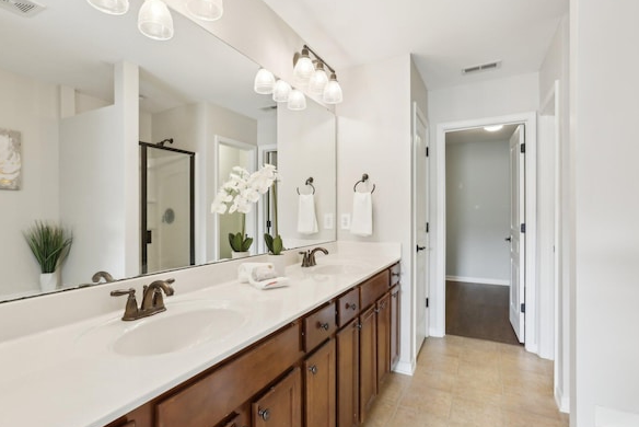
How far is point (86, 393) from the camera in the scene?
586 mm

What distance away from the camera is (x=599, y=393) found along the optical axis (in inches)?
39.4

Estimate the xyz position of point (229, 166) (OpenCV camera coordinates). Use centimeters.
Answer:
(-47, -24, 168)

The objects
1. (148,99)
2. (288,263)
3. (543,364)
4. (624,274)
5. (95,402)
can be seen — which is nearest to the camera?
(95,402)

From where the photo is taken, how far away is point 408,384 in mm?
2311

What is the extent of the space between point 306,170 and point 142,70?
4.21 feet

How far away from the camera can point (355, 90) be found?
106 inches

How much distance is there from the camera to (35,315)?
0.89 meters

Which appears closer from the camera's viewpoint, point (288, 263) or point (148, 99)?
point (148, 99)

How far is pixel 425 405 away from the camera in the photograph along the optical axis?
6.75 ft

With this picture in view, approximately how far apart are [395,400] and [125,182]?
2.03 metres

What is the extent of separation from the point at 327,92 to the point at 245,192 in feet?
3.50

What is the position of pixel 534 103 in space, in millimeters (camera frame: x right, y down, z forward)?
(1845, -944, 2867)

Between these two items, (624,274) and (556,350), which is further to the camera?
(556,350)

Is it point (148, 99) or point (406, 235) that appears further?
point (406, 235)

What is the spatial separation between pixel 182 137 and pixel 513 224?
3274mm

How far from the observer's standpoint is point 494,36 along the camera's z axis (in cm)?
232

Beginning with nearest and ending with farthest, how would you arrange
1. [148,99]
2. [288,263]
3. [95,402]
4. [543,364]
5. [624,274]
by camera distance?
[95,402] → [624,274] → [148,99] → [288,263] → [543,364]

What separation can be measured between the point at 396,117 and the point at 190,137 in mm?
1616

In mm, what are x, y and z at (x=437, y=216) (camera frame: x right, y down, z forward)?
(1137, 29, 3189)

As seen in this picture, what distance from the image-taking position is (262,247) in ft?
6.18

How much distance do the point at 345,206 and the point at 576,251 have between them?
5.75 ft

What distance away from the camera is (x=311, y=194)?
242cm
